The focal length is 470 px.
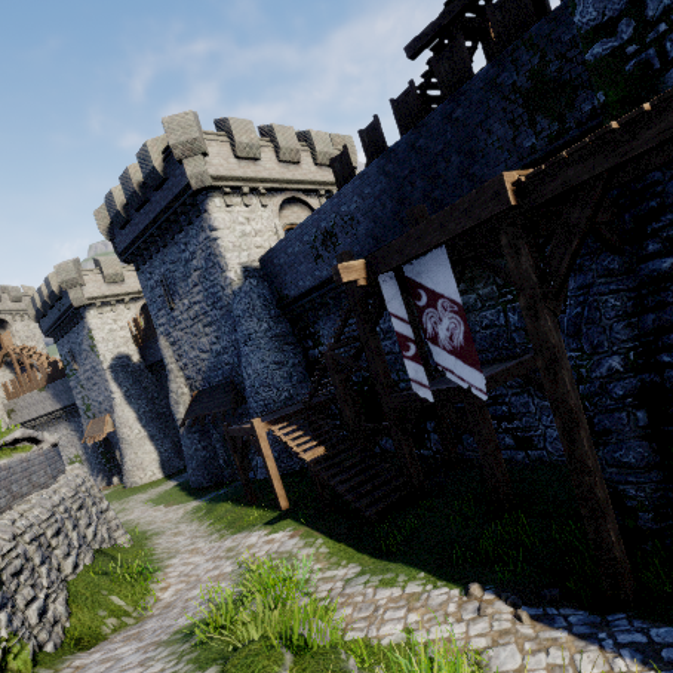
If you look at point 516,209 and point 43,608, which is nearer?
point 516,209

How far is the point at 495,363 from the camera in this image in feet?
41.5

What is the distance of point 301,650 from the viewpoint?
481cm

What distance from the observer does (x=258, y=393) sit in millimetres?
22103

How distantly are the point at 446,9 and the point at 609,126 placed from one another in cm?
1102

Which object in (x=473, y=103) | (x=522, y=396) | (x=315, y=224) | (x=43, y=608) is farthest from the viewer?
(x=315, y=224)

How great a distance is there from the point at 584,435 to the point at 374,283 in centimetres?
478

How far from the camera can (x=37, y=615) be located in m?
9.39

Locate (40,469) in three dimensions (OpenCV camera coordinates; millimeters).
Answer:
(-8348, 3843, 14529)

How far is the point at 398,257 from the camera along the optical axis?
825 cm

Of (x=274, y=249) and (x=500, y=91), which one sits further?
(x=274, y=249)

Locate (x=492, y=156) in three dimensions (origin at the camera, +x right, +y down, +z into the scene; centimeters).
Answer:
(398, -451, 1176)

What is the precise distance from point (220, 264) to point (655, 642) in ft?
71.0

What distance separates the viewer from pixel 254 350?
22.4 meters

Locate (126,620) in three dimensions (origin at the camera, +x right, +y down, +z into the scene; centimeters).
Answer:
(-476, 657, 1126)

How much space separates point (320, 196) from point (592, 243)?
21.5 meters

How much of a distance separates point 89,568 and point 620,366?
1344cm

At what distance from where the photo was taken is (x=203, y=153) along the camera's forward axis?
883 inches

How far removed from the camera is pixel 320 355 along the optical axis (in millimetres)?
22155

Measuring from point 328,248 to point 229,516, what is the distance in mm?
10659

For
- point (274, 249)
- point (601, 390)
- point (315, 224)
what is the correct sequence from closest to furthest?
point (601, 390) → point (315, 224) → point (274, 249)

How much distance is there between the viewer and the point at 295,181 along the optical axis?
26.0 metres

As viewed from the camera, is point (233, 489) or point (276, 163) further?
point (276, 163)
